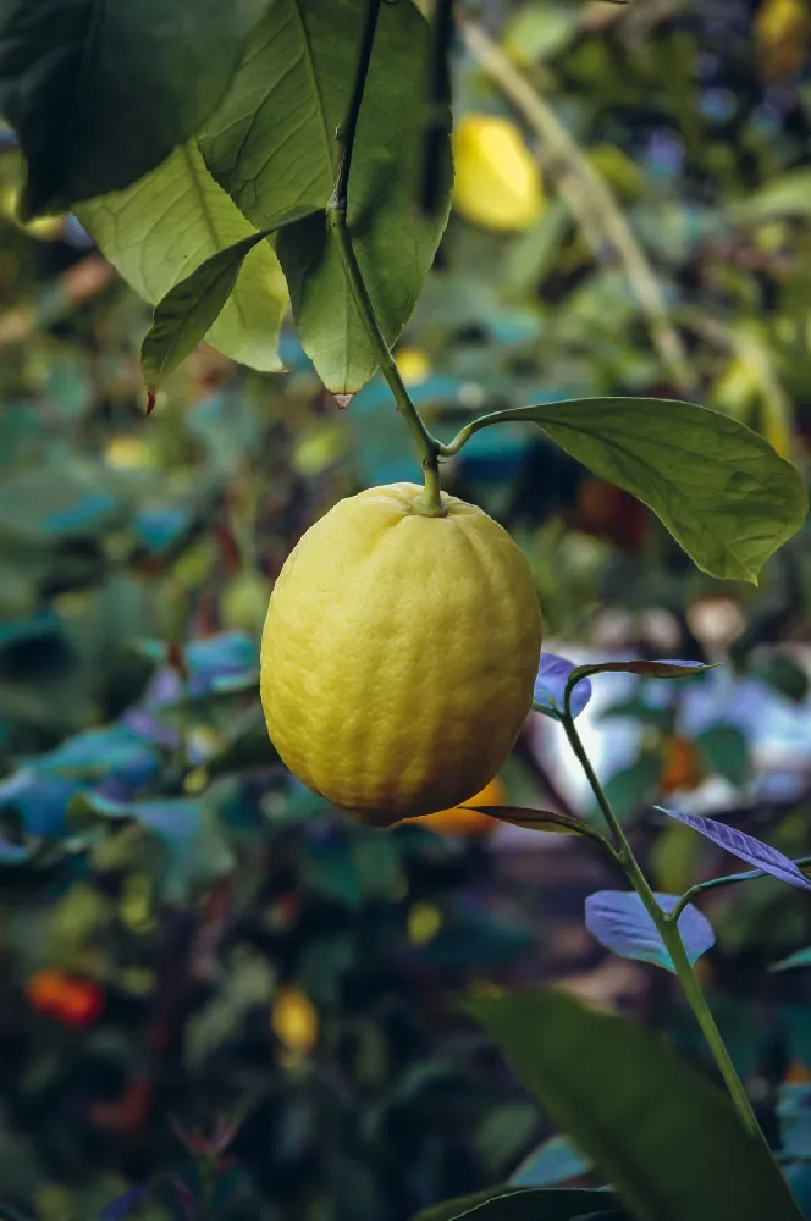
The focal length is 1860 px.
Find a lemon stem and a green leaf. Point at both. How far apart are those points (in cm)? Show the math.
Lemon stem: at (662, 929), depth ≈ 47.0 cm
Green leaf: at (185, 243), depth ≈ 48.1 cm
Offset in the image plane ≈ 21.3 cm
Depth offset = 48.1 − 47.0 = 1.1 cm
Total distance = √(offset in the image plane² + depth offset²) = √(21.3² + 1.1²) = 21.3 cm
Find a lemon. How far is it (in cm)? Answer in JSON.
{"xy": [398, 655], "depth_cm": 44.4}
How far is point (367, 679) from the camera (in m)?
0.446
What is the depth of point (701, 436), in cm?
43.9
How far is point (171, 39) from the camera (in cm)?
39.6
